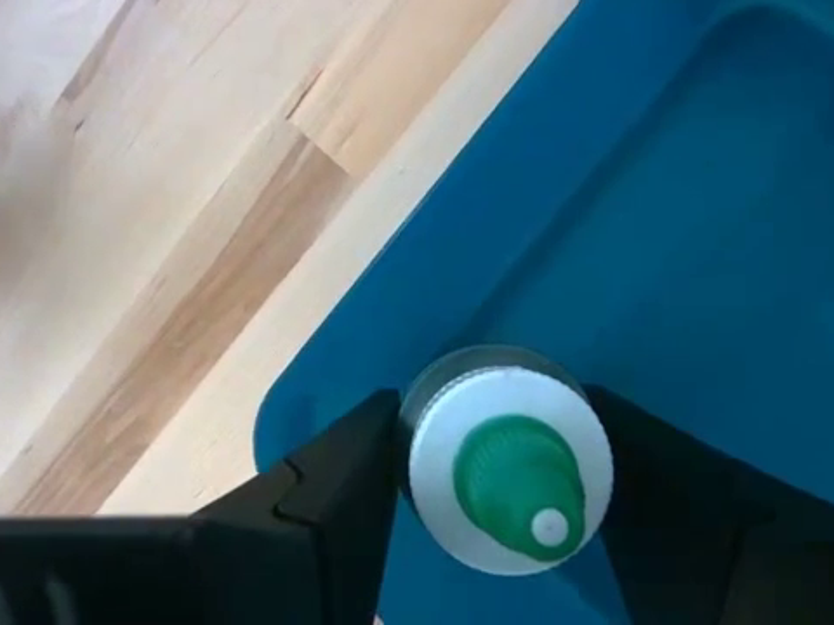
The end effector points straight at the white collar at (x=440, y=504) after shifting 1.0 cm left and 0.1 cm down.
